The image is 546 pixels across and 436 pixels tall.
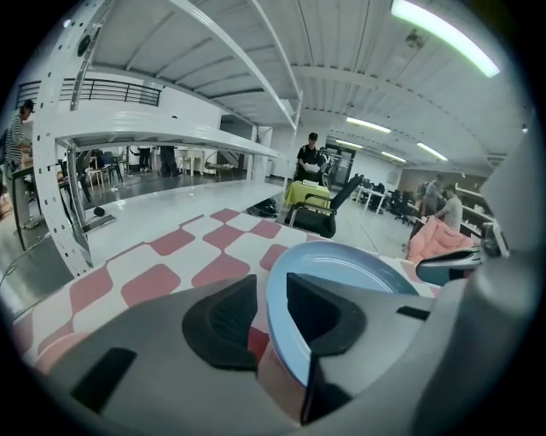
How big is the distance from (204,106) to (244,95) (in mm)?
3440

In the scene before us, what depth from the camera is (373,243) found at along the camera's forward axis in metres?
1.953

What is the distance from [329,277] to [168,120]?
1.747 ft

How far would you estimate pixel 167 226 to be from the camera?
0.420 meters

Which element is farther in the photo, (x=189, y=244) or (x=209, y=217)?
(x=209, y=217)

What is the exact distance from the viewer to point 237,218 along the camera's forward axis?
0.365m

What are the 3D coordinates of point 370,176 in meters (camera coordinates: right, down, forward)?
(4.099, -1.540, 4.405)

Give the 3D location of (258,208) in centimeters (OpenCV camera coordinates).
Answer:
(-16.2, -7.9, 171.5)

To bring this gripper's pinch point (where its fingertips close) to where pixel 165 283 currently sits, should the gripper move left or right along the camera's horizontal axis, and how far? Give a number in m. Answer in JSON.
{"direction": "left", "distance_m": 0.158}

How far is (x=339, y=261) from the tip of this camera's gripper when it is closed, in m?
0.173

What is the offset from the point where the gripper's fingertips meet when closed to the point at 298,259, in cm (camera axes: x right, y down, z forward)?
(3.7, 2.2, 9.3)

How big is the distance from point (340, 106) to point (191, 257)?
14.641ft

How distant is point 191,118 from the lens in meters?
3.004

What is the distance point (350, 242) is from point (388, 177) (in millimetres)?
4678

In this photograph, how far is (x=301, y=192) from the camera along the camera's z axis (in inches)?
78.59

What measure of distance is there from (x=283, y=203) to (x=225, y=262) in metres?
1.968

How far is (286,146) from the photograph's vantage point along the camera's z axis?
4.888 meters

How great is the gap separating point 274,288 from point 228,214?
294mm

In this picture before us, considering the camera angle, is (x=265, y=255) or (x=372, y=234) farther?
(x=372, y=234)

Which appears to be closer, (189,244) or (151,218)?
(189,244)

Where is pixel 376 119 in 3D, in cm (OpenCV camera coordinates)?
(306.0, -274.5, 257.3)

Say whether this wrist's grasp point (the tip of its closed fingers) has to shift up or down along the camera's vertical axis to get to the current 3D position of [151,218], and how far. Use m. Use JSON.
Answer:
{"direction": "up", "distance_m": 0.034}

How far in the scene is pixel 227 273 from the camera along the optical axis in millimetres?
184

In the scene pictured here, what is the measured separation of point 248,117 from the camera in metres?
1.340

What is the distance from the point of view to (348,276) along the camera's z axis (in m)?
0.200

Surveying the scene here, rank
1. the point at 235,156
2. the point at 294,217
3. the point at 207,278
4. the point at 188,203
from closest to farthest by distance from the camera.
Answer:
the point at 207,278, the point at 188,203, the point at 294,217, the point at 235,156

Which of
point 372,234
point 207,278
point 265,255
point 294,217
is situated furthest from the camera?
point 372,234
